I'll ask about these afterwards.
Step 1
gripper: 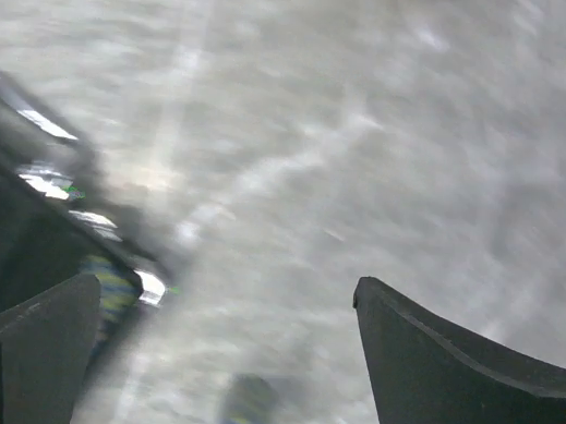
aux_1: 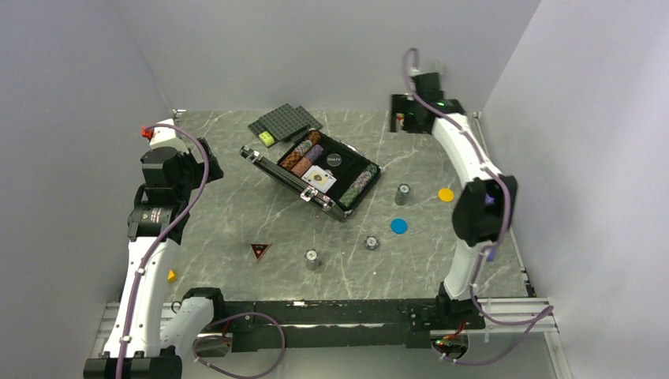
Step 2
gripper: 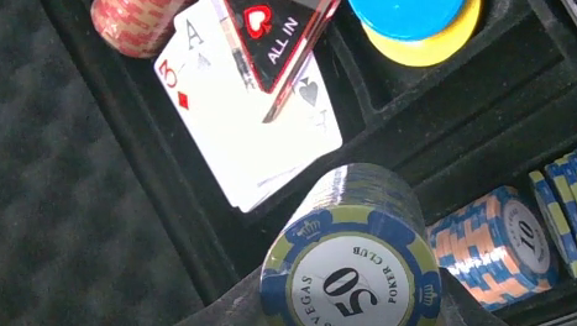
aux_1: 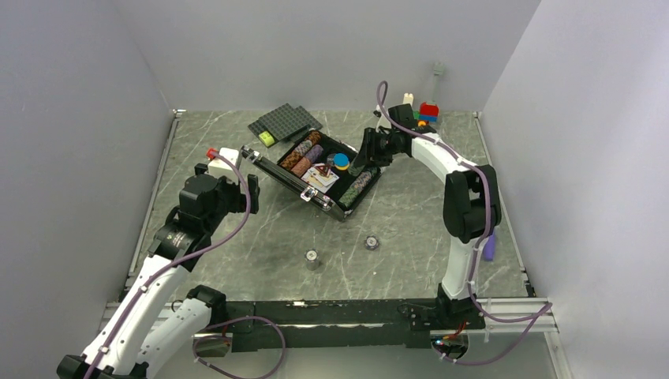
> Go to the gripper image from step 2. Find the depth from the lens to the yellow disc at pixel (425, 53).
20.6 cm
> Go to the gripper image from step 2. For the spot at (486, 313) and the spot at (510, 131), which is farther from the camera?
The spot at (510, 131)
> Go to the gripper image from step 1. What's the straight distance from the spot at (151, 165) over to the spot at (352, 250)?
15.1 cm
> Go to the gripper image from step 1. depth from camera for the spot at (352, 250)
32.9 cm
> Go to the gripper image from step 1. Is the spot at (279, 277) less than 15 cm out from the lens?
No
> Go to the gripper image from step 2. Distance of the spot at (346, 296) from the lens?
11.6 cm
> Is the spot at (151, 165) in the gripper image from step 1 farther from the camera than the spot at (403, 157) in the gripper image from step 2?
Yes
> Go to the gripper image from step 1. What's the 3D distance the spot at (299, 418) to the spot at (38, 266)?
21.5 cm
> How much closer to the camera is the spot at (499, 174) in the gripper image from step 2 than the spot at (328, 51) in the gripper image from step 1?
12.2 cm
